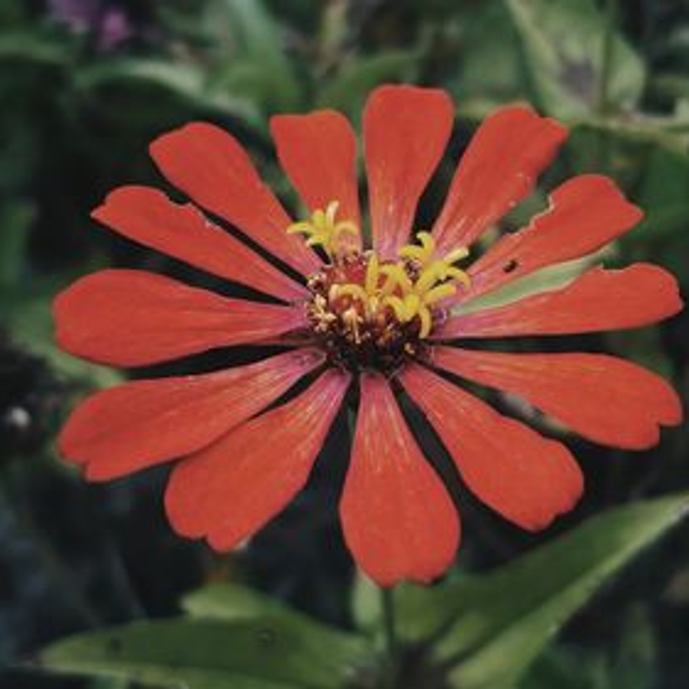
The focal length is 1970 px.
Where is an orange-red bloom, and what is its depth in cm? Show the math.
Pixel: (364, 332)
Edges: (64, 346), (677, 307)
Apparent size = sqrt((677 - 64)**2 + (346 - 307)**2) = 614 px
Actual size ~ 6.2 cm
Distance from the camera = focal length * actual size / apparent size = 1970 * 6.2 / 614 = 19.9 cm
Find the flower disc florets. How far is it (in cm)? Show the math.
Pixel: (376, 295)
Edges: (288, 229), (440, 322)
Apparent size = sqrt((440 - 288)**2 + (322 - 229)**2) = 178 px
Actual size ~ 1.9 cm
Distance from the camera = focal length * actual size / apparent size = 1970 * 1.9 / 178 = 21.0 cm
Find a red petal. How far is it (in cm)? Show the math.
Pixel: (172, 413)
Edges: (62, 452), (322, 359)
Apparent size = sqrt((322 - 62)**2 + (452 - 359)**2) = 276 px
Actual size ~ 2.6 cm
Distance from the camera = focal length * actual size / apparent size = 1970 * 2.6 / 276 = 18.6 cm
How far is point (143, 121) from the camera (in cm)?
29.3
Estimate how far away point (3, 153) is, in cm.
30.2
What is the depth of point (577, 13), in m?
0.258
